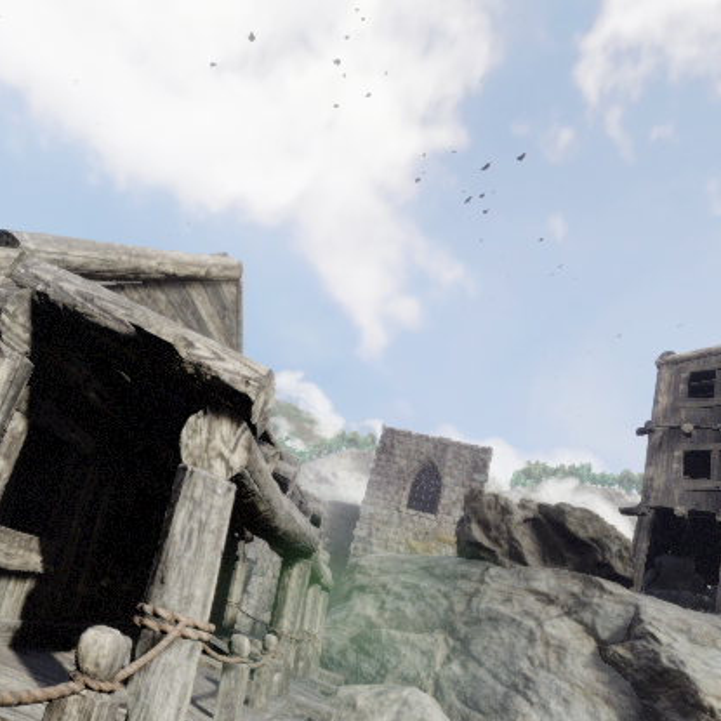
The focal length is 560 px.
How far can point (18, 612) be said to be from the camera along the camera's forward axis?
479cm

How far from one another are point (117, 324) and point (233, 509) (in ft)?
5.93

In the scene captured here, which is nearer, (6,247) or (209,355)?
(209,355)

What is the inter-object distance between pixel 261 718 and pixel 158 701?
9.57 ft

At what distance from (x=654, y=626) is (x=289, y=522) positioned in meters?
8.63

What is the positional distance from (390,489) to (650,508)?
1449 centimetres

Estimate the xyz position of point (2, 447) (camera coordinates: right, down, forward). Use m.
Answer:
(-3.04, 0.74, 4.42)

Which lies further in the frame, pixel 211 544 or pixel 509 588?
pixel 509 588

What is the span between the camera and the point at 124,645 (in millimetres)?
2162

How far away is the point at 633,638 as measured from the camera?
10774mm

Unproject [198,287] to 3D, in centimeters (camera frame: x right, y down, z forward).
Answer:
(-250, -108, 840)

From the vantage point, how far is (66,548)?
5.52m

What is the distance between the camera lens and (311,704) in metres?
6.97

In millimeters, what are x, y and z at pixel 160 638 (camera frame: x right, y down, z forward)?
(-1216, 1682, 3144)

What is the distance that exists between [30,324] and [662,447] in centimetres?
1880

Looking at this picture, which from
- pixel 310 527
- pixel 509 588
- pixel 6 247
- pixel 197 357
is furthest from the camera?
pixel 509 588

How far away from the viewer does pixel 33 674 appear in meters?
4.06

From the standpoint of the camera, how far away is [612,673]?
1055 centimetres

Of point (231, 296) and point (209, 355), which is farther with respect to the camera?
point (231, 296)

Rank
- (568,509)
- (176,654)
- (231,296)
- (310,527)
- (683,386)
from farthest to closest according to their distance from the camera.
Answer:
(683,386), (568,509), (231,296), (310,527), (176,654)

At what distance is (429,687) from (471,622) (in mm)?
1727

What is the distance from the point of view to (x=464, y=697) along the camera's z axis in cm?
1134

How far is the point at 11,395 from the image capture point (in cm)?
408
